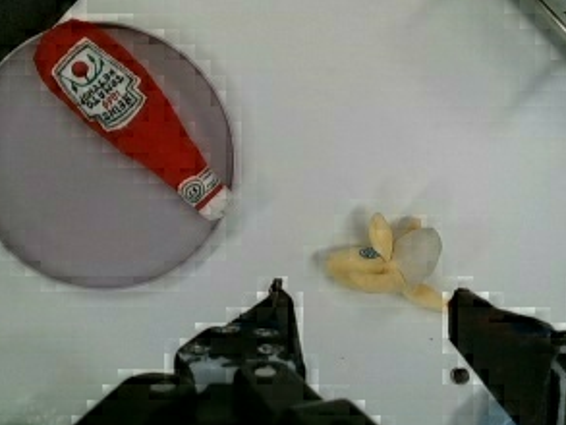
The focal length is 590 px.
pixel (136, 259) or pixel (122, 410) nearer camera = Pixel (122, 410).
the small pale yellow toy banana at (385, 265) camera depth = 55.2 cm.
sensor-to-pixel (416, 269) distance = 55.5 cm.
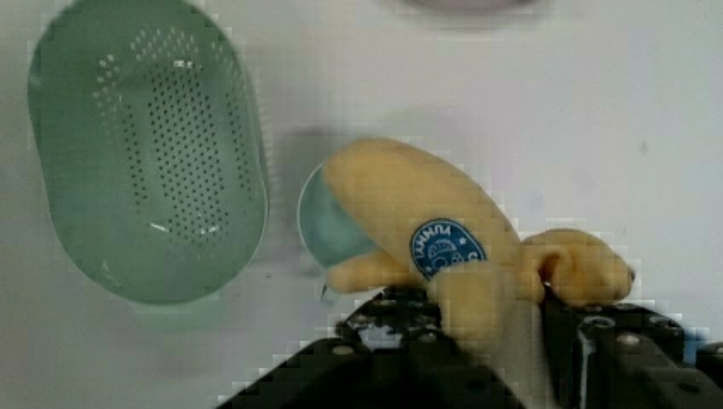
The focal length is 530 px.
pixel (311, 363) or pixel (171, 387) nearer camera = Pixel (311, 363).
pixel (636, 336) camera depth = 11.7 cm.
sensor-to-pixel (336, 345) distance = 10.9 cm.
